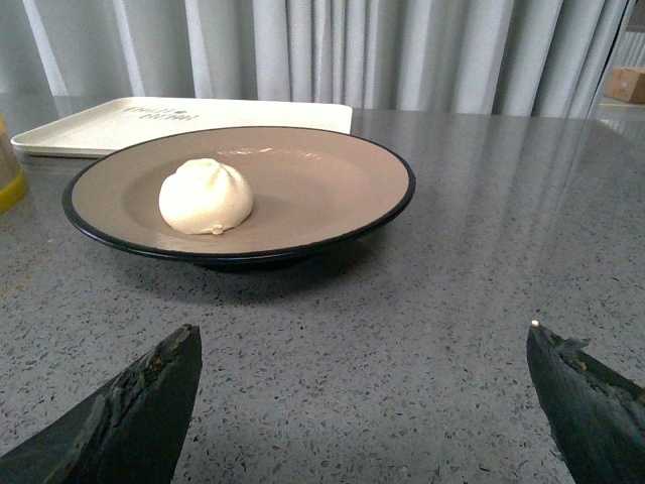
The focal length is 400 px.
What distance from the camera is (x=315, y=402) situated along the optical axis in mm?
169

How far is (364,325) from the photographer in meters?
0.211

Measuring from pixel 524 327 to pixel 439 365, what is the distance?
59mm

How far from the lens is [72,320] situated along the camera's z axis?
0.212 meters

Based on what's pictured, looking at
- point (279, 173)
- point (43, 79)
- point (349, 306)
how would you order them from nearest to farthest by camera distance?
point (349, 306), point (279, 173), point (43, 79)

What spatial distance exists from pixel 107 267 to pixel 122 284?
1.01 inches

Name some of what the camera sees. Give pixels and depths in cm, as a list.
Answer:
- bun [206, 196]: 23.1 cm
- off-white tray [121, 126]: 55.8 cm
- plate [323, 176]: 31.8 cm

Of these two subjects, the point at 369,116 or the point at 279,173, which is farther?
the point at 369,116

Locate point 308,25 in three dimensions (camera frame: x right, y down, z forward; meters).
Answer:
(-0.022, -0.346, 0.623)

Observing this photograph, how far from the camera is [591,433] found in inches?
3.10

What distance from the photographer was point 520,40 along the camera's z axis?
0.626 metres

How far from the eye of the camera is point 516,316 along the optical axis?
22.0 centimetres

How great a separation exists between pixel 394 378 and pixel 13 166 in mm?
367

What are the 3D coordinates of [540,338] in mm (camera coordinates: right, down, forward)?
(52, 22, 94)

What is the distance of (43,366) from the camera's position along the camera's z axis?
0.604 ft

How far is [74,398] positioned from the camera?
169 millimetres

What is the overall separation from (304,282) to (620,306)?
0.601 ft

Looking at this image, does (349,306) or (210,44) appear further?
(210,44)
